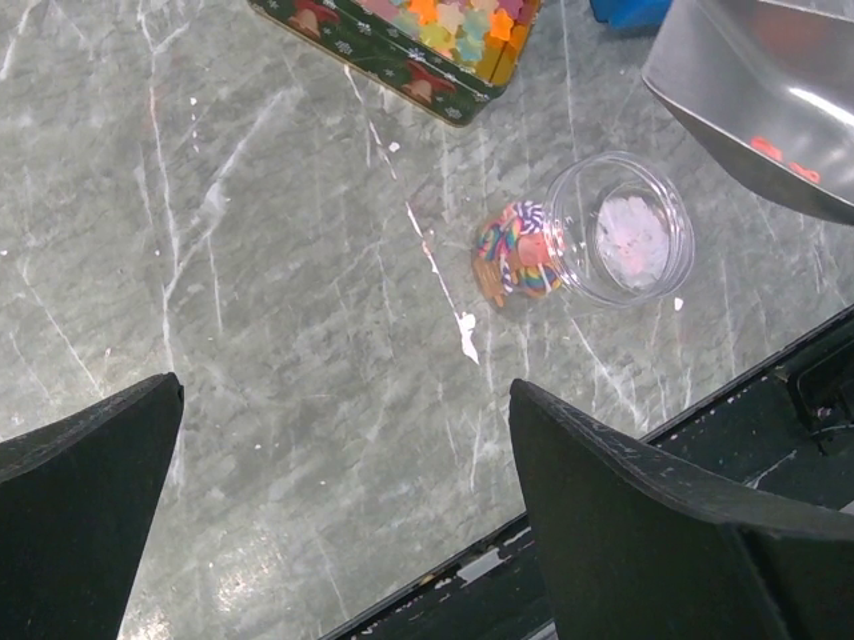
In this image, the jar seen at (597,240) sits on the gripper's right.
Measured at the fingertips, my distance to the metal scoop seen at (793,86) is 261 millimetres.
The jar seen at (597,240) lies ahead of the gripper tips, along the gripper axis, by 228 millimetres.
